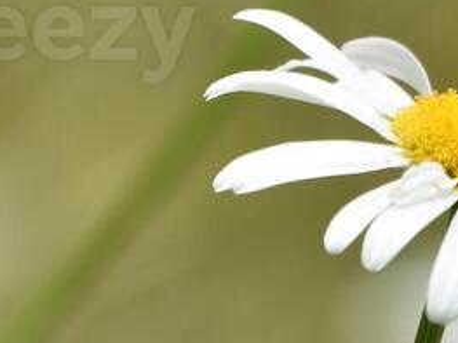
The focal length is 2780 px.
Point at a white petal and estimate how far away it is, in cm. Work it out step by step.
Pixel: (303, 164)
Edges: (213, 180), (401, 152)
Size in pixels = √((401 - 213)² + (180 - 152)²) = 190 px
Physical size ≈ 1.6 cm
Depth = focal length · physical size / size in pixels = 2780 · 1.6 / 190 = 23.4 cm
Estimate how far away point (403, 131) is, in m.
0.24
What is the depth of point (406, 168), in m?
0.24
